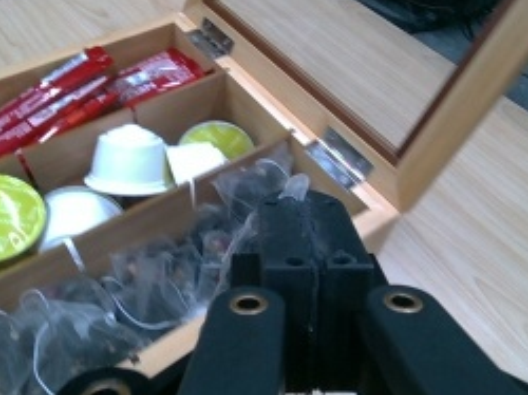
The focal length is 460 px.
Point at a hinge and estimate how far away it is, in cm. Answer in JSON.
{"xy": [341, 159], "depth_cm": 26.3}
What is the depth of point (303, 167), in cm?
27.4
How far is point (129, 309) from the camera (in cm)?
22.1
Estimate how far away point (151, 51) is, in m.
0.343
